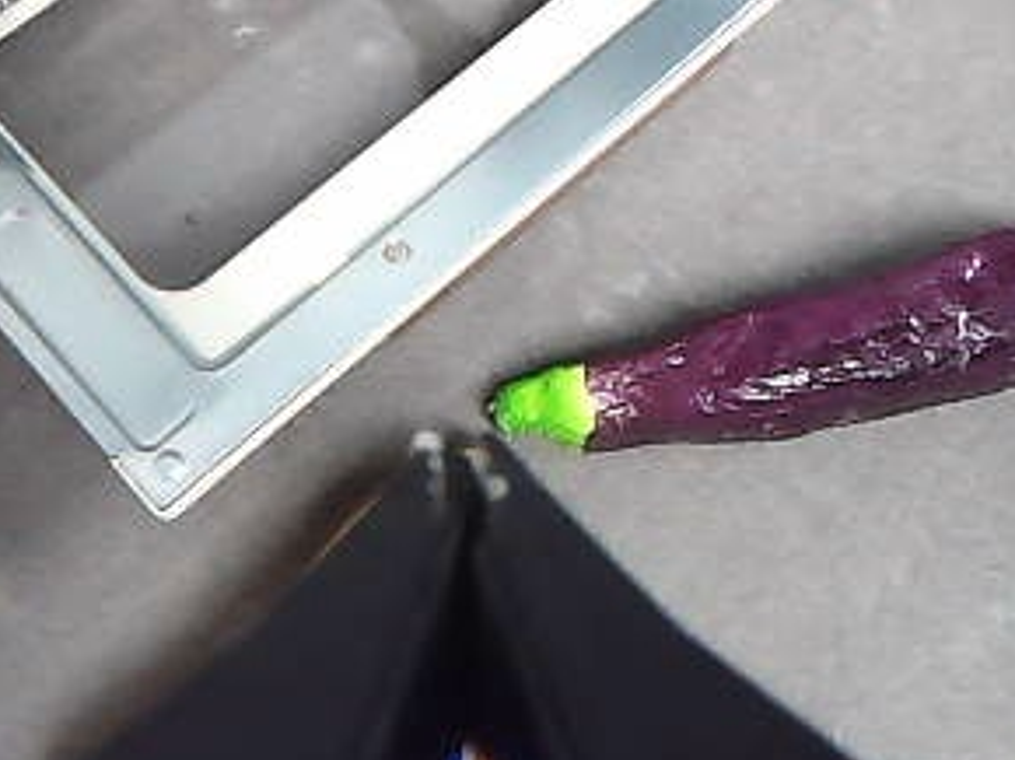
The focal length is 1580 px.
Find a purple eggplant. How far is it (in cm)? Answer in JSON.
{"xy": [992, 313], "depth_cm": 40.1}
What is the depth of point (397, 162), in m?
0.409
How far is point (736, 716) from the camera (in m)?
0.085
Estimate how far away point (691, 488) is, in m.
0.419
